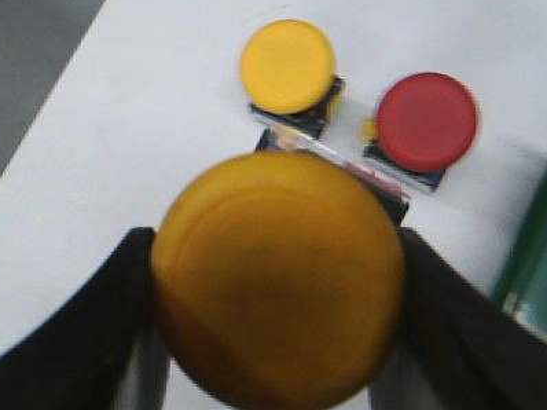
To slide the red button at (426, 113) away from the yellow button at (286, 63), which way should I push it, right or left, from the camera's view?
right

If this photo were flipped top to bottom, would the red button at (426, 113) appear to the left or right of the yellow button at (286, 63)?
right

